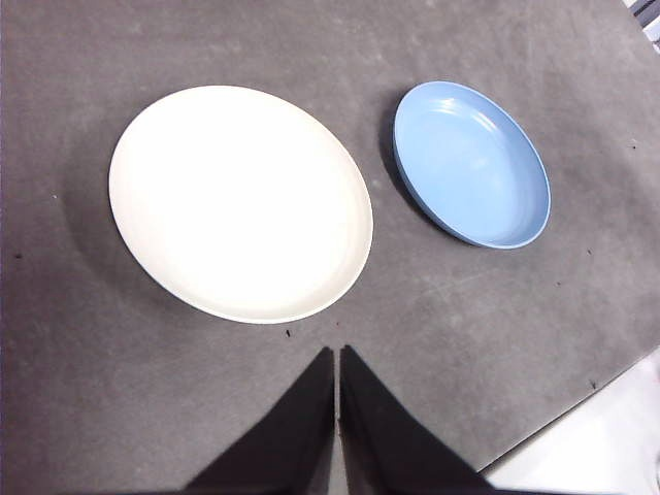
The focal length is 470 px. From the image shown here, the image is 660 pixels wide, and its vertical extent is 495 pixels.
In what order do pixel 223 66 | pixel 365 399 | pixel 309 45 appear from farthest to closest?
1. pixel 309 45
2. pixel 223 66
3. pixel 365 399

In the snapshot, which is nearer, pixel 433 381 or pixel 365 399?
pixel 365 399

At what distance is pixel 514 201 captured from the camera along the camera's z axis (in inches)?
20.47

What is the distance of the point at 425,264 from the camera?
438 mm

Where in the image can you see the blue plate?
[471, 164]

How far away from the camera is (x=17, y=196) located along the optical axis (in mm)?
307

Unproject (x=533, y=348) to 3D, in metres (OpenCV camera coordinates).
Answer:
(0.189, 0.097, 0.454)

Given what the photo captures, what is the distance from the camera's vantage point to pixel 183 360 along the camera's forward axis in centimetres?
31.2

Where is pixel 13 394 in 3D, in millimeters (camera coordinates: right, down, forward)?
(-183, 83, 266)

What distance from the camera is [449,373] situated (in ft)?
1.312

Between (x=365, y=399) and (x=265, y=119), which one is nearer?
(x=365, y=399)

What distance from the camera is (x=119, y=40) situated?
1.274 feet

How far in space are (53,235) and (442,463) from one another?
0.314 metres

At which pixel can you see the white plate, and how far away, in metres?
(239, 202), 0.371 metres

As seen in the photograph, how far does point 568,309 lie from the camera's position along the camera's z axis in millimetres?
498

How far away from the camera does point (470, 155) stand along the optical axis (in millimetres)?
523

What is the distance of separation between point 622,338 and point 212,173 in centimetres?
46.3

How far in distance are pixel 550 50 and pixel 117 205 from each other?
0.674 metres

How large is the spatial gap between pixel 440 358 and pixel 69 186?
1.037 ft
